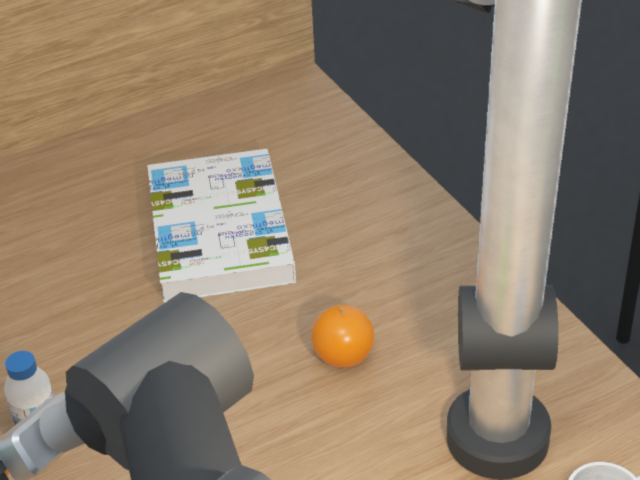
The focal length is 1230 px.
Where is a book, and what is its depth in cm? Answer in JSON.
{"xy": [219, 225], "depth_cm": 153.5}
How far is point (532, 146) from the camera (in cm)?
97.8
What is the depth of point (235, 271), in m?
1.469
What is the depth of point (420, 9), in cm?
355.0
